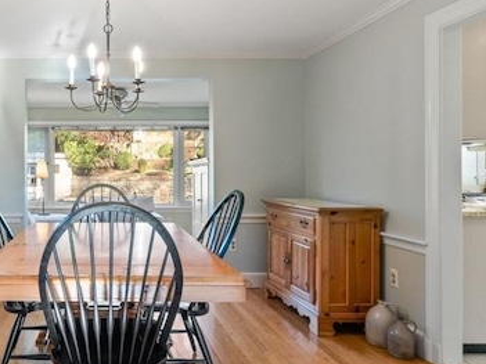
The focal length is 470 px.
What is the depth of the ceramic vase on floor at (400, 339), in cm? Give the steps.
Opposite edges: (400, 320), (400, 359)
Physical span ≈ 24.4 cm
Apparent span = 359 - 320 = 39 px
Distance from the camera = focal length × physical span / apparent span = 470 × 24.4 / 39 = 294.1 cm
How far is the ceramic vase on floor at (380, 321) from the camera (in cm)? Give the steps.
Opposite edges: (386, 302), (371, 345)
Physical span ≈ 30.1 cm
Apparent span = √((386 - 371)² + (345 - 302)²) = 46 px
Distance from the camera = focal length × physical span / apparent span = 470 × 30.1 / 46 = 307.5 cm
